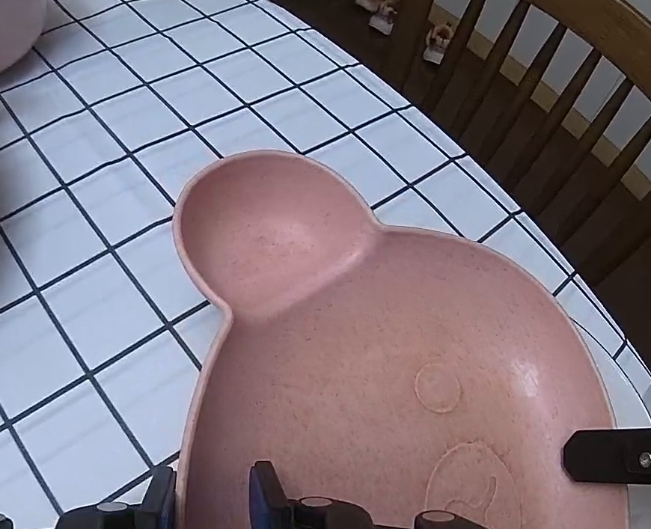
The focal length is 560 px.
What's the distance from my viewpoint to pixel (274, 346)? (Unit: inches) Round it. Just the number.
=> 7
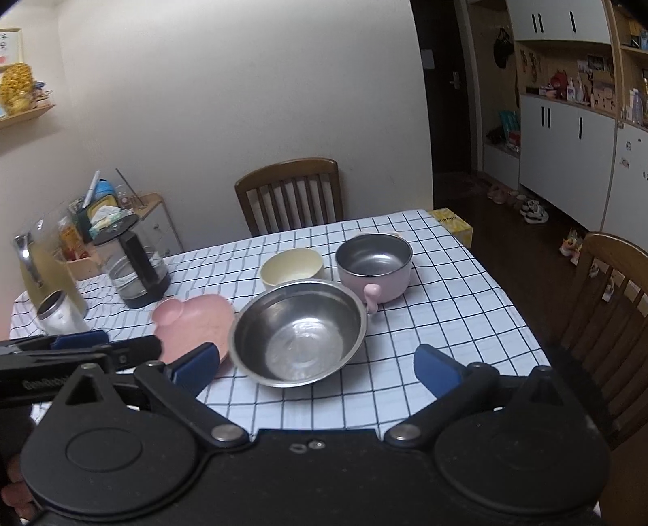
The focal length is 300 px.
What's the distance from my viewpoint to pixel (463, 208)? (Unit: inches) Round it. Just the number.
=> 89
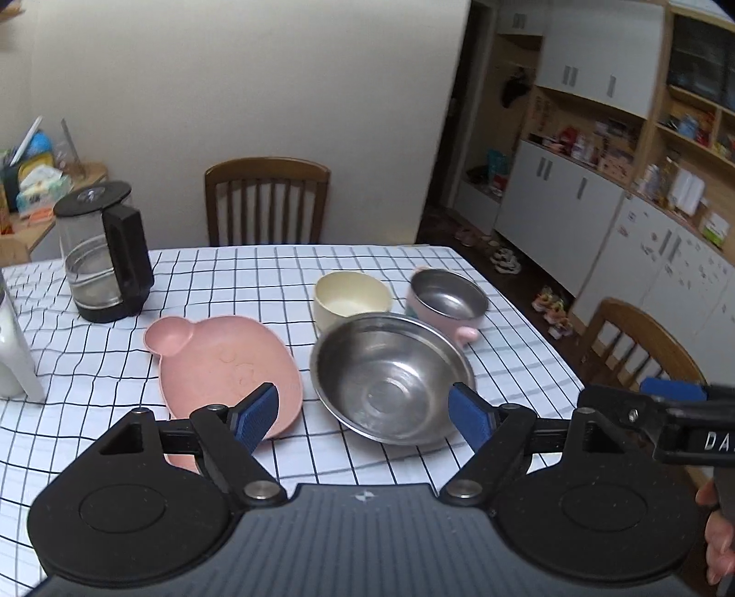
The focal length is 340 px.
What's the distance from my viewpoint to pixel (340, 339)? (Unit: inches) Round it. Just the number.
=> 16
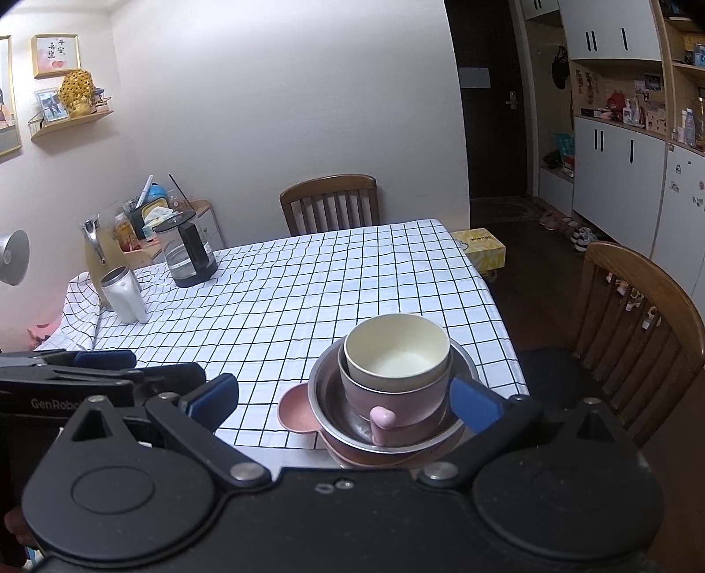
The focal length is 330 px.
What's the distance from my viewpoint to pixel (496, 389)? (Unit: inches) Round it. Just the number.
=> 16
